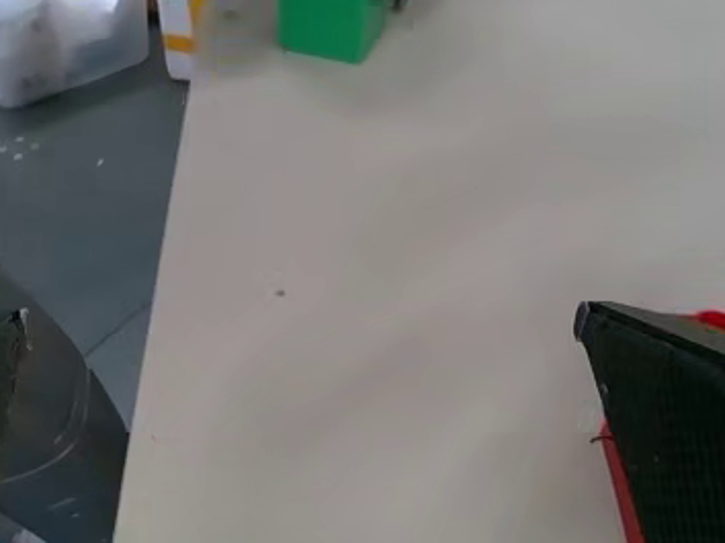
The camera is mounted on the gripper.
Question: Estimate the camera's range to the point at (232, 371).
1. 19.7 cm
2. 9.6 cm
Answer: 1

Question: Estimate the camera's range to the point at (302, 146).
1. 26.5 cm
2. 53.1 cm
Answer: 1

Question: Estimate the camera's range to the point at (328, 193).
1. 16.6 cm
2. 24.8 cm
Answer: 2

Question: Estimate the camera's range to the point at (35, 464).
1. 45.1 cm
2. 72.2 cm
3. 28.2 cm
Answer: 1

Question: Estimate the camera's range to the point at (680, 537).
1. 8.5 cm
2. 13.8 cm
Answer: 1

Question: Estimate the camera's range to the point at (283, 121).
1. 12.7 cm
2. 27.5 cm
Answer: 2

